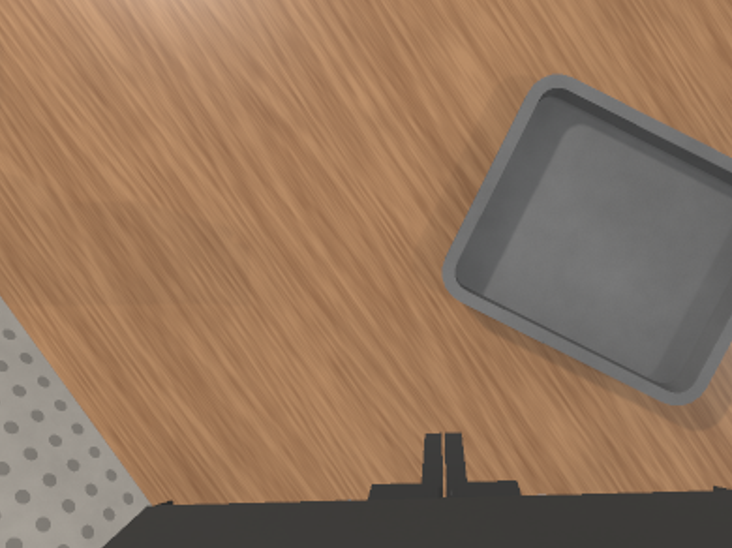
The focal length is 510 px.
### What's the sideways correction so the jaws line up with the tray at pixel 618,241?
9.4 cm right.

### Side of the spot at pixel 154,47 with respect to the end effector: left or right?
Left, no doubt.

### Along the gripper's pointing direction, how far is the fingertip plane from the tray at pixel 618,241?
12.4 cm along the approach axis.

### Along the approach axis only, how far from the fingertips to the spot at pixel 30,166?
13.4 cm more.

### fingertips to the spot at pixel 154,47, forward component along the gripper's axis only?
Roughly 13.2 cm ahead of the tips.

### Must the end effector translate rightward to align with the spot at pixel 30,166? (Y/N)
N

